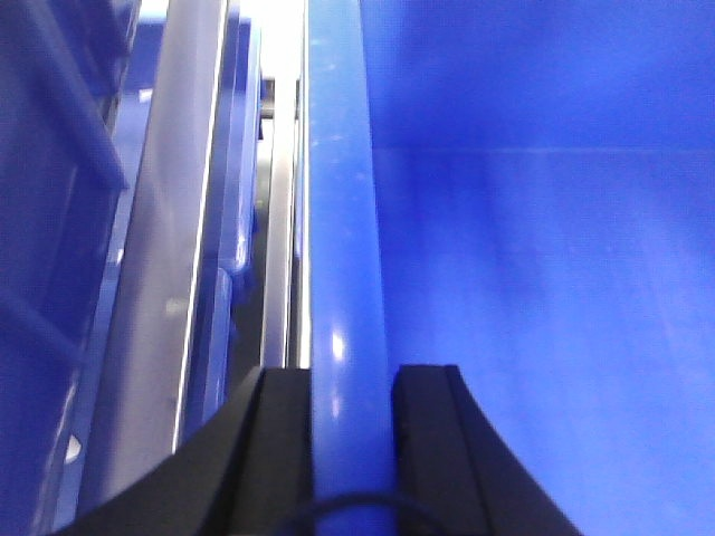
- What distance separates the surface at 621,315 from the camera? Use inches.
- It's roughly 11.2 inches from the lens.
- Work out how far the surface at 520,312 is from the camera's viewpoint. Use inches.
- Its depth is about 11.0 inches.
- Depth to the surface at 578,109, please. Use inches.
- The surface at 578,109 sits about 11.2 inches away.
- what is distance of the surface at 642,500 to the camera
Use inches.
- About 9.9 inches from the camera.
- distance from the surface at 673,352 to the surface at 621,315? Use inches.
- About 1.2 inches.
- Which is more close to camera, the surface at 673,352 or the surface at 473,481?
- That would be the surface at 473,481.
